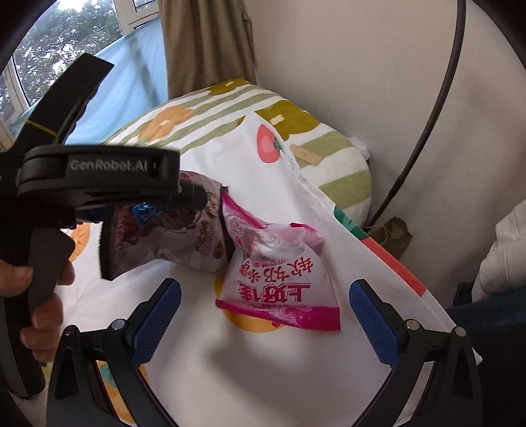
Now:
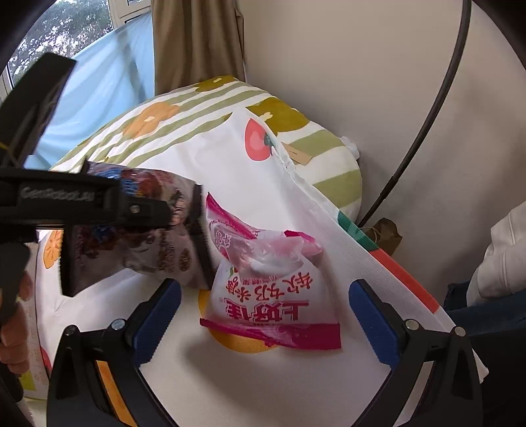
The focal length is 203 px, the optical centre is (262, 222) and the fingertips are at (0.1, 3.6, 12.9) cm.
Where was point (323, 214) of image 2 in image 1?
[322, 209]
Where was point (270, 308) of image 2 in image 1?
[276, 289]
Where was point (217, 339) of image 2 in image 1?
[230, 319]
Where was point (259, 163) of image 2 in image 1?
[269, 165]
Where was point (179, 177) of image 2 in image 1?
[201, 175]
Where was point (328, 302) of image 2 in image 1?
[329, 287]
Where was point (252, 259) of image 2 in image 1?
[261, 245]
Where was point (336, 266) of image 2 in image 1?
[334, 253]
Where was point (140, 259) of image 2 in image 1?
[173, 247]
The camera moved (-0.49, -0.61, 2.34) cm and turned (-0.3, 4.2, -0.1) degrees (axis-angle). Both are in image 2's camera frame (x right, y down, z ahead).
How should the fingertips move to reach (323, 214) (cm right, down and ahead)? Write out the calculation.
Match in image 1: (322, 209)
Lens distortion: small
With the camera's turn undone = (322, 209) rotated by (0.3, -4.2, 0.1) degrees = (306, 208)
Disparity in x = 306 - 323 = -17 px
Pixels from centre = 306 - 262 = 44 px
Depth = (focal length * move right - pixels from centre * move ahead) / disparity = (203 * (-0.49) - 44 * 2.34) / (-17) = (-99.47 - 102.96) / (-17) = -202.43 / (-17) = 11.9 cm
Right of the camera = (x - centre x) * depth / focal length = (323 - 262) * 11.9 / 203 = 3.6 cm
Down from the camera = (y - centre y) * depth / focal length = (214 - 222) * 11.9 / 203 = -0.5 cm
From the fingertips = (right, down, depth) - fingertips = (3.6, -0.5, 11.9) - (0.1, 3.6, 12.9) = (3.5, -4.1, -1.0) cm
Is that point where the fingertips would close? no
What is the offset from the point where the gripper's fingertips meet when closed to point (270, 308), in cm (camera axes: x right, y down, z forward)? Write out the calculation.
Match in image 1: (276, 289)
Lens distortion: too large to triangulate
Depth ~ 12.2 cm
Right of the camera ~ 0.5 cm
Down from the camera ~ 5.6 cm
From the fingertips = (right, down, depth) - fingertips = (0.5, 5.6, 12.2) - (0.1, 3.6, 12.9) = (0.4, 2.0, -0.7) cm
Is that point where the fingertips would close? maybe
